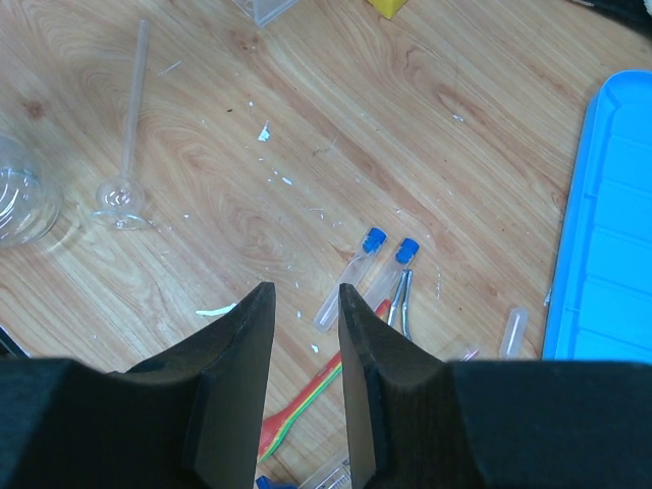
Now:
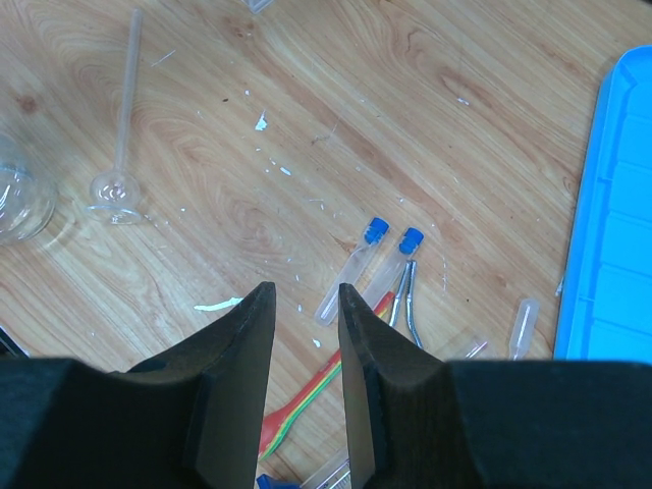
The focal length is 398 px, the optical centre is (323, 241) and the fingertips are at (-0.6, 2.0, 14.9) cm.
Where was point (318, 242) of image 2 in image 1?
[317, 250]
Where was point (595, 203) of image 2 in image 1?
[581, 218]
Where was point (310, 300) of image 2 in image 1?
[309, 306]
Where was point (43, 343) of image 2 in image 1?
[44, 345]
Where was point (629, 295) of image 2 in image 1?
[612, 306]
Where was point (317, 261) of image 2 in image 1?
[316, 269]
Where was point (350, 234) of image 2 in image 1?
[349, 243]
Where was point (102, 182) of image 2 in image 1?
[108, 188]
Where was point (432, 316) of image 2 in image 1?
[426, 324]
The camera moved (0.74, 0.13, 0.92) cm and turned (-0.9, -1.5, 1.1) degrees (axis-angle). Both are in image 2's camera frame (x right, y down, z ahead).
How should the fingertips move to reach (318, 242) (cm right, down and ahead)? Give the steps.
Same point in image 1: (317, 250)
Lens distortion: small
With the camera's turn undone = (317, 250) rotated by (0.9, 1.5, -1.1) degrees = (328, 244)
Parallax in x = 328 - 318 = 10 px
Pixels from centre = 328 - 323 = 5 px
Depth = (focal length * move right - pixels from centre * move ahead) / parallax = (398 * 0.74 - 5 * 0.92) / 10 = (294.52 - 4.6) / 10 = 289.92 / 10 = 29.0 cm
Right of the camera = (x - centre x) * depth / focal length = (318 - 323) * 29.0 / 398 = -0.4 cm
Down from the camera = (y - centre y) * depth / focal length = (242 - 241) * 29.0 / 398 = 0.1 cm
From the fingertips = (right, down, depth) - fingertips = (-0.4, 0.1, 29.0) - (-0.6, 2.0, 14.9) = (0.2, -1.9, 14.1) cm
Between the fingers? no
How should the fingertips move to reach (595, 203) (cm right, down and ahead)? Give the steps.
Same point in image 1: (581, 218)
Lens distortion: small
With the camera's turn undone = (581, 218) rotated by (0.9, 1.5, -1.1) degrees = (596, 206)
Parallax in y = 206 - 203 = 3 px, too small to triangulate
Depth by eye ≈ 29.5 cm
Right of the camera ≈ 20.5 cm
Down from the camera ≈ -2.9 cm
From the fingertips = (right, down, depth) - fingertips = (20.5, -2.9, 29.5) - (-0.6, 2.0, 14.9) = (21.1, -4.9, 14.6) cm
Between the fingers? no
